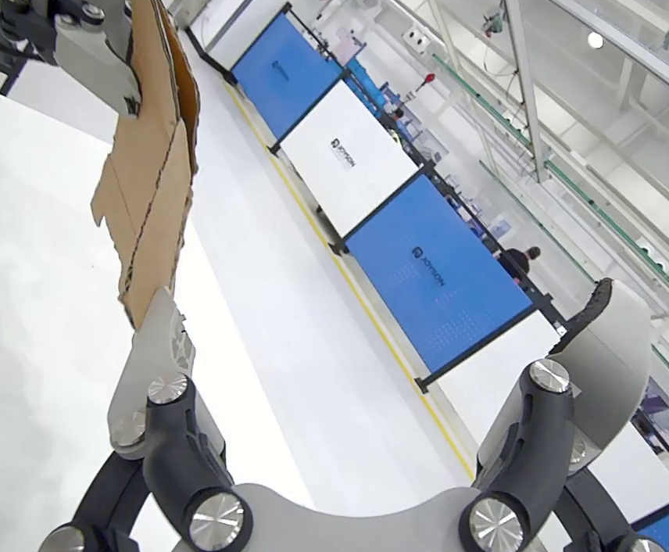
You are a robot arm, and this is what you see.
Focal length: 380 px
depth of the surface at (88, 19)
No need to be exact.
0.2 metres

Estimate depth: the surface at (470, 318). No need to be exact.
2.8 metres

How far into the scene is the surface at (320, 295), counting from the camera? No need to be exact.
2.4 metres

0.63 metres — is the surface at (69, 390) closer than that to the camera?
Yes

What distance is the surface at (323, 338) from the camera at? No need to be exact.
2.1 metres

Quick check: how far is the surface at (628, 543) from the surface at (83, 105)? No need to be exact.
2.5 metres

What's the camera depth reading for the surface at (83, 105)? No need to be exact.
1.9 metres

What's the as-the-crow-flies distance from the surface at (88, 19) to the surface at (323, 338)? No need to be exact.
2.0 metres

